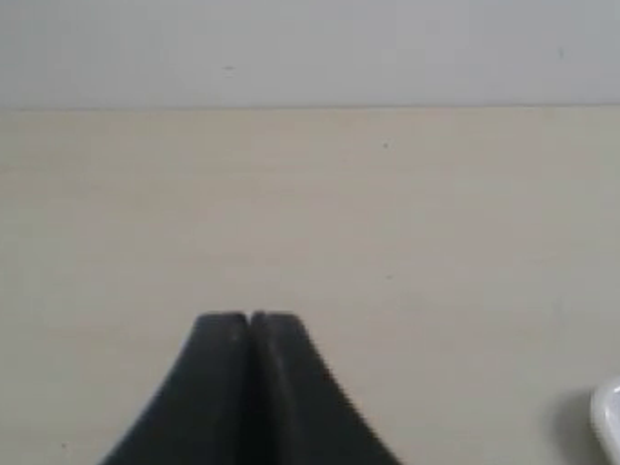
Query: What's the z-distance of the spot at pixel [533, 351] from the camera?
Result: It's about 44.6 cm away.
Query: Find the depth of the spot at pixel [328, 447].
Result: 8.6 cm.
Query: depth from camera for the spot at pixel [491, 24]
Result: 66.8 cm, roughly.
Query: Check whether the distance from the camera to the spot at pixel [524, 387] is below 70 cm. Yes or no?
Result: Yes.
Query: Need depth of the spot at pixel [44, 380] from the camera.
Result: About 42.1 cm from the camera.
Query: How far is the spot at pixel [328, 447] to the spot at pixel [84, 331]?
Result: 38.6 cm
